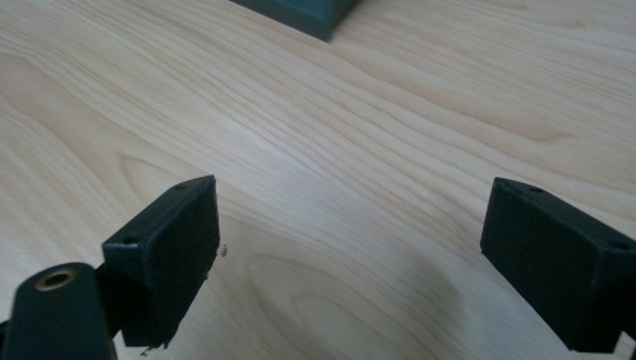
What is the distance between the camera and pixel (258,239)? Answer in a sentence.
Pixel (258,239) appears at a camera distance of 12.0 centimeters.
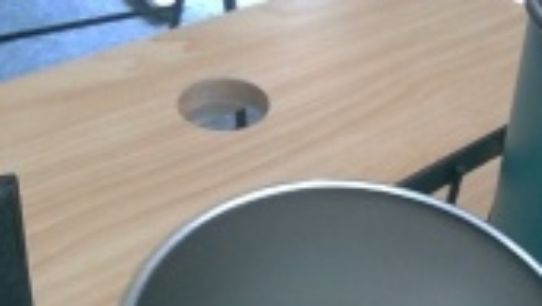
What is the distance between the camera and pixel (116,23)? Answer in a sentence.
Pixel (116,23) appears at a camera distance of 161.4 centimeters.
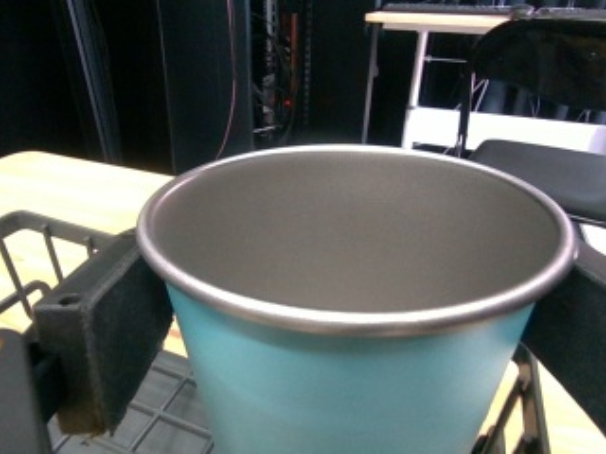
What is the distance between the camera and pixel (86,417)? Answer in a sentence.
Pixel (86,417) appears at a camera distance of 6.6 centimeters.
